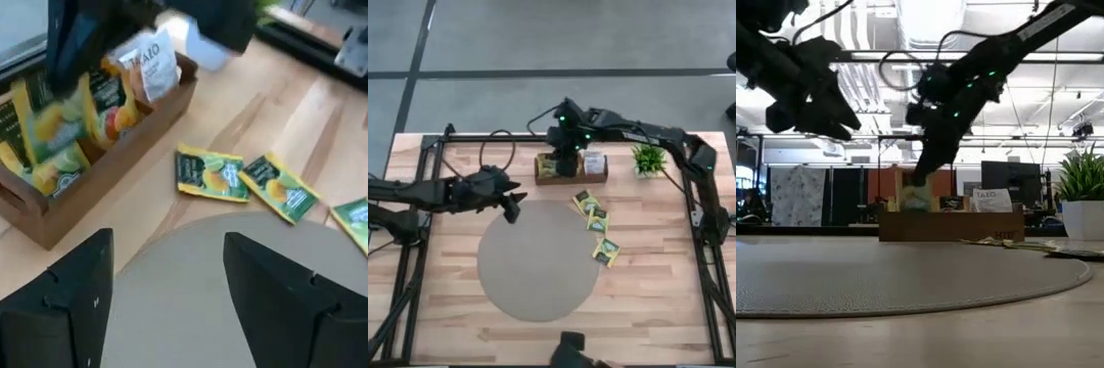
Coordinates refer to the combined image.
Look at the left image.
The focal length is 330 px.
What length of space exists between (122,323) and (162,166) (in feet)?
0.537

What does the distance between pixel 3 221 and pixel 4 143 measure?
69 millimetres

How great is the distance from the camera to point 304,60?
0.571 metres

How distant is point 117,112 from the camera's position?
302mm

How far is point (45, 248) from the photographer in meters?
0.251

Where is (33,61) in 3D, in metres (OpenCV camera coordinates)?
(-0.177, -0.143, 0.369)

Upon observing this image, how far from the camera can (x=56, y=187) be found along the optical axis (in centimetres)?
25.9

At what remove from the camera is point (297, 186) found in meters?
0.374

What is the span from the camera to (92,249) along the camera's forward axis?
0.086 metres

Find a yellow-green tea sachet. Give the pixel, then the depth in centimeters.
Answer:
(55, 125), 24.4 centimeters

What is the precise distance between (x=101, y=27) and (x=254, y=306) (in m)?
0.187

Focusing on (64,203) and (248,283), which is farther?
(64,203)

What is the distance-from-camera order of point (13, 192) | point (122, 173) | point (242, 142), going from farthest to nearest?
point (242, 142) → point (122, 173) → point (13, 192)

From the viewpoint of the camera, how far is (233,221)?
0.326 meters

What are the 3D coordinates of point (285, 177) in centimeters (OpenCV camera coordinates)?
(10.9, -0.7, 37.8)

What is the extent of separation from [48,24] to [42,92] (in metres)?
0.045

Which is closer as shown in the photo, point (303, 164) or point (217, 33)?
point (217, 33)

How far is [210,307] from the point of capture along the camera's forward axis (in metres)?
0.265
